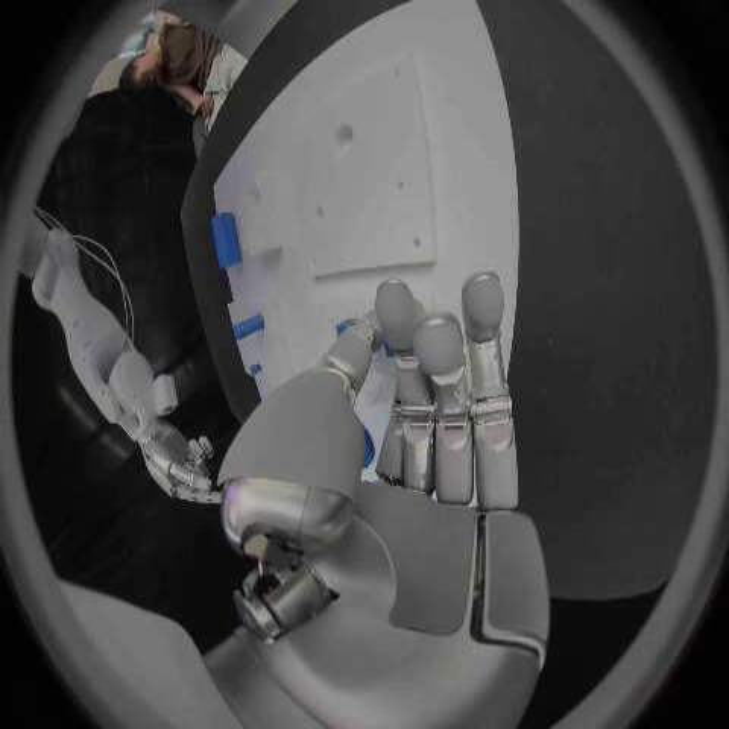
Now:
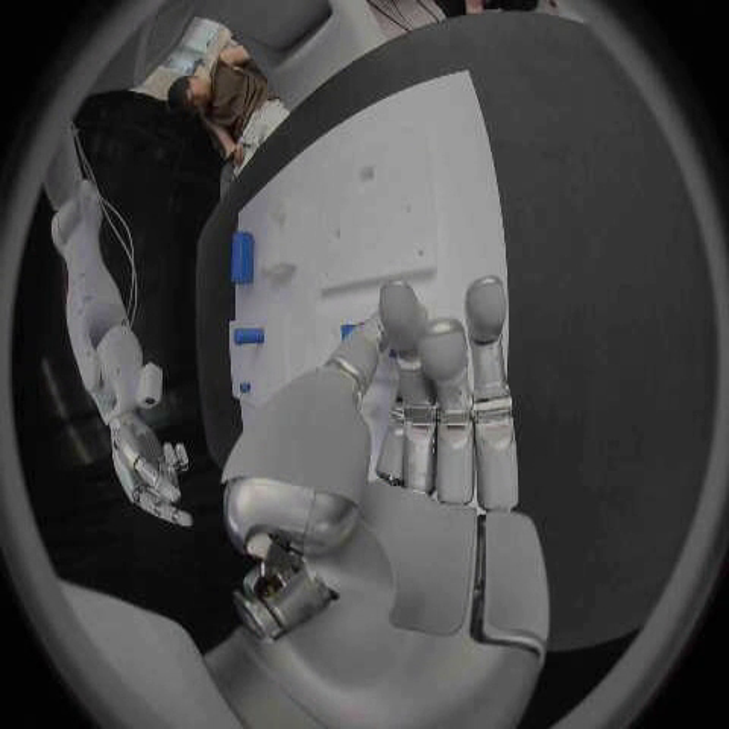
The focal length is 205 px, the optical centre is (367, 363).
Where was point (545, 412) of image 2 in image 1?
[546, 412]
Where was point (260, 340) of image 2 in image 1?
[260, 327]
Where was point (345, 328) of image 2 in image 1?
[342, 329]
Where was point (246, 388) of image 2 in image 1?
[257, 368]
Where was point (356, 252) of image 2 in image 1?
[343, 237]
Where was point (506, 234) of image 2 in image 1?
[522, 217]
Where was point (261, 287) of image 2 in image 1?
[252, 270]
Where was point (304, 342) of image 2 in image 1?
[304, 327]
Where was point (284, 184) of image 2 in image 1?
[254, 153]
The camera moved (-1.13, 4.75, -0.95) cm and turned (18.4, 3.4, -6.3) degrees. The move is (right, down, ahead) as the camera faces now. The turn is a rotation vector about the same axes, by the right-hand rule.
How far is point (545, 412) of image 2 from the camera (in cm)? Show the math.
Match in image 1: (546, 412)
Lens distortion: too large to triangulate
Depth ≈ 11.0 cm
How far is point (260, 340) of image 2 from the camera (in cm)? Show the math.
Match in image 1: (260, 327)
Lens distortion: too large to triangulate
Depth ≈ 23.7 cm
